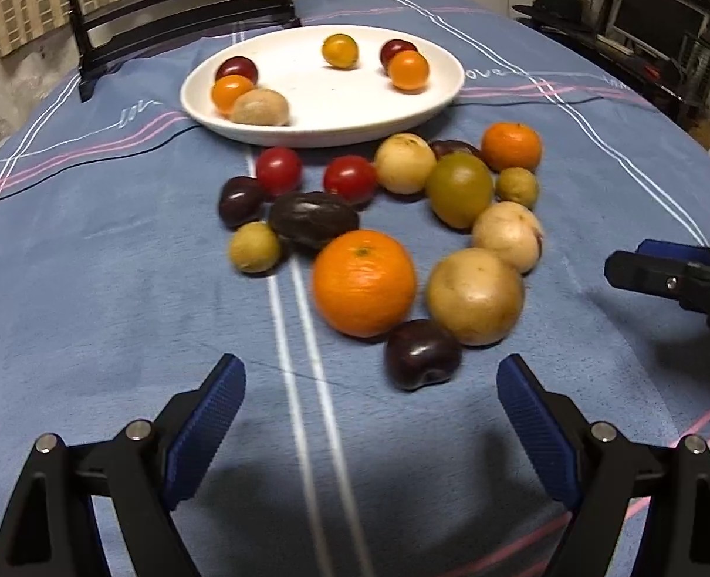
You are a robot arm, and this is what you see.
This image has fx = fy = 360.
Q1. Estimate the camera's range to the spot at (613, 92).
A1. 32.8 centimeters

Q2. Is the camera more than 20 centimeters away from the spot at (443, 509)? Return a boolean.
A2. false

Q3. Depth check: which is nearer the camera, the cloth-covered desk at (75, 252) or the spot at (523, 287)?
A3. the spot at (523, 287)

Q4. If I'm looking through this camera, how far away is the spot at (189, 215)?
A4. 20.9 centimeters

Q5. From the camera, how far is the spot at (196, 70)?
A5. 27.9 centimeters

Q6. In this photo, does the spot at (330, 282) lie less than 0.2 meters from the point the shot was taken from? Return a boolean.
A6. true

